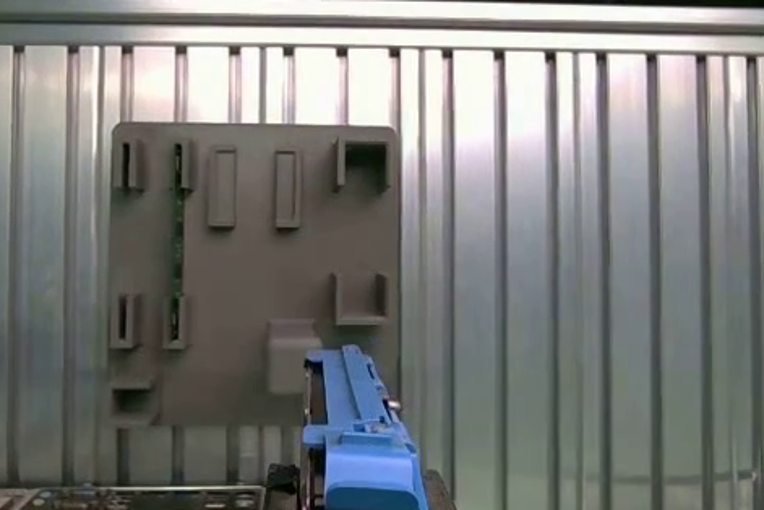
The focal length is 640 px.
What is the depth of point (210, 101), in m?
0.47
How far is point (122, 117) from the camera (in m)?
0.47
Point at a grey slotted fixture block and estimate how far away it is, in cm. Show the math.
Pixel: (260, 234)
Endpoints: (253, 422), (256, 125)
Apparent size = sqrt((256 - 253)**2 + (422 - 125)**2) = 297 px
Physical size ~ 21.3 cm
Distance from the camera = focal length * physical size / apparent size = 640 * 21.3 / 297 = 45.9 cm
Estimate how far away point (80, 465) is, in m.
0.46
